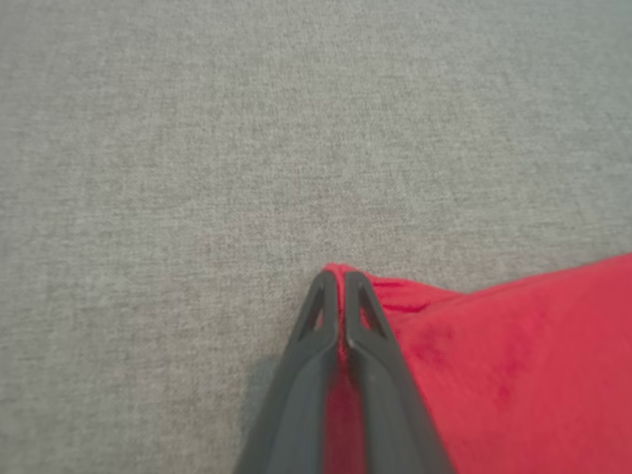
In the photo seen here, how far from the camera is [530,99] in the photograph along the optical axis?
0.149 m

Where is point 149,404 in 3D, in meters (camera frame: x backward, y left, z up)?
(-0.092, 0.041, -0.041)

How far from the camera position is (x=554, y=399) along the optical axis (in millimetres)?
89

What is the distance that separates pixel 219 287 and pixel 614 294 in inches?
4.74

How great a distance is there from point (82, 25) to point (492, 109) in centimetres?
16.8

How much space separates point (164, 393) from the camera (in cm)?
9.3

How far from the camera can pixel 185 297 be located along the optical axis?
104 mm

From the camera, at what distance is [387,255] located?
112 millimetres

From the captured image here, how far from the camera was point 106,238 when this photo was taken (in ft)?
0.363

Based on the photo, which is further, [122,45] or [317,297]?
[122,45]

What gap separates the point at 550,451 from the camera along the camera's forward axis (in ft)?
0.270

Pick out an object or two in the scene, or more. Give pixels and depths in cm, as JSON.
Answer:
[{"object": "red fabric", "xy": [620, 359], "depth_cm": 9.5}]

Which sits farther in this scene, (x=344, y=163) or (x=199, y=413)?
(x=344, y=163)

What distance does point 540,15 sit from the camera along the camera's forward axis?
0.593ft

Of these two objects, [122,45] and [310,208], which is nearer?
[310,208]

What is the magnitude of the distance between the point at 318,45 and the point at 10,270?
0.132 meters

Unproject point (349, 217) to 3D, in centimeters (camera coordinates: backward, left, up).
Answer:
(-11.7, -1.1, 0.6)

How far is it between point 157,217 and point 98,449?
0.205 ft
